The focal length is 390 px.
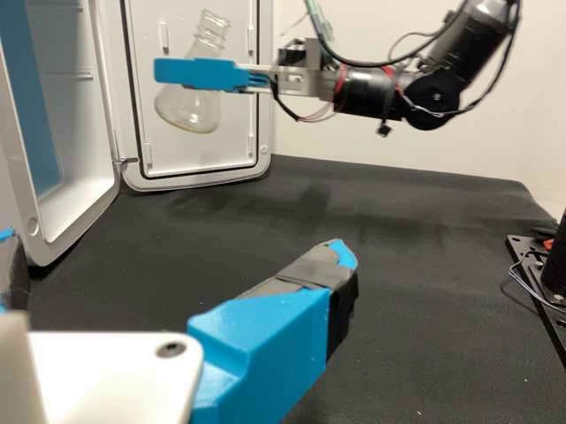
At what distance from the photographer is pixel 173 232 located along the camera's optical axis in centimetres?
53.0

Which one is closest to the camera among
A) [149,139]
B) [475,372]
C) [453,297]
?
[475,372]

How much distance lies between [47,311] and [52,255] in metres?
0.081

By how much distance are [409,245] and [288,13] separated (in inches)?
19.89

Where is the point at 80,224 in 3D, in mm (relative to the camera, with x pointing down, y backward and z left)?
(14, -500, 252)

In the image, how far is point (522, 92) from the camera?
28.88 inches

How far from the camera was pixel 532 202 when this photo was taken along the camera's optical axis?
690mm

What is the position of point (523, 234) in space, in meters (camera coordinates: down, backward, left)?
(0.030, -0.573, -0.346)

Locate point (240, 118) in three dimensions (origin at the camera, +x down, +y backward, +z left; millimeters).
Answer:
(-163, -678, 70)

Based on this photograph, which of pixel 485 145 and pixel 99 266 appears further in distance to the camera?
pixel 485 145

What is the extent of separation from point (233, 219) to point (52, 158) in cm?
27.1

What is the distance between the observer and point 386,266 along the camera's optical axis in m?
0.473

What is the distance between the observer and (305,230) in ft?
1.807

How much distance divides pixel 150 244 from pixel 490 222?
494 millimetres

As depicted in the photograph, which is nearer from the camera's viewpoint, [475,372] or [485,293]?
[475,372]

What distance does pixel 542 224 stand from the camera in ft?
1.986

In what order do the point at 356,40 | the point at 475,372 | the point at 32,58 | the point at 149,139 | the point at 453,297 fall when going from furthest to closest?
the point at 356,40
the point at 149,139
the point at 32,58
the point at 453,297
the point at 475,372

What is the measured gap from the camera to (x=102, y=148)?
0.587 m

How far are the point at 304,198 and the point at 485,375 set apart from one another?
39.5 cm

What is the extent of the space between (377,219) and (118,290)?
0.369 metres

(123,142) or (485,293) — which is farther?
(123,142)

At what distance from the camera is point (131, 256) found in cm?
47.1

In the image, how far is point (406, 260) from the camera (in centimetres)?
48.8
